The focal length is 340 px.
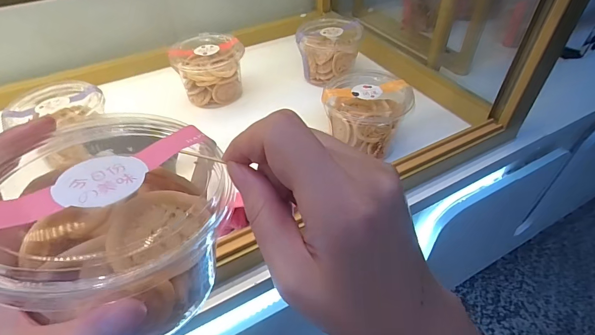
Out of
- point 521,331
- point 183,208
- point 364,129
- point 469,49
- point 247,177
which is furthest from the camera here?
point 521,331

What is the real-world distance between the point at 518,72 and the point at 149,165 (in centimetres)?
45.0

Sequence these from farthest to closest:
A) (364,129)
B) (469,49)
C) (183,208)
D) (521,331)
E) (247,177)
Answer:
(521,331) > (469,49) > (364,129) > (183,208) > (247,177)

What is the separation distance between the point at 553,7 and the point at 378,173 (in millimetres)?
378

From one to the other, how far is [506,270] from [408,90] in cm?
83.9

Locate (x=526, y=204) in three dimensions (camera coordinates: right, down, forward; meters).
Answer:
(0.538, 0.087, 0.797)

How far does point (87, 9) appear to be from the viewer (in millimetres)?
757

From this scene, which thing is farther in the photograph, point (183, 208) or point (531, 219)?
point (531, 219)

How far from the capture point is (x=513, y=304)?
928mm

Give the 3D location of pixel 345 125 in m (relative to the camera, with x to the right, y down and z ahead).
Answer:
(0.062, -0.054, 0.439)

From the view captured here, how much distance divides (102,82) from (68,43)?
0.272 meters

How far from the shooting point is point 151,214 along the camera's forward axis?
16.7cm

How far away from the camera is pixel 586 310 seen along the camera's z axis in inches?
36.52

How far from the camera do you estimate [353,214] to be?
4.76 inches

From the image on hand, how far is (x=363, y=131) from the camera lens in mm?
431

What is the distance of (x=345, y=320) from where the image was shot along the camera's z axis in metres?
0.141

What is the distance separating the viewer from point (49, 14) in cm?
73.9

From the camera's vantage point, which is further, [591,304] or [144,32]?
[591,304]

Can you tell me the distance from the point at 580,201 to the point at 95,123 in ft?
4.769

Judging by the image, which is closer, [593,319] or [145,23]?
[145,23]

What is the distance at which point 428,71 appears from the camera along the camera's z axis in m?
0.589

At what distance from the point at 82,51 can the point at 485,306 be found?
122.8 centimetres

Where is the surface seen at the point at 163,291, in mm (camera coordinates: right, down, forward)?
(-63, 58, 160)
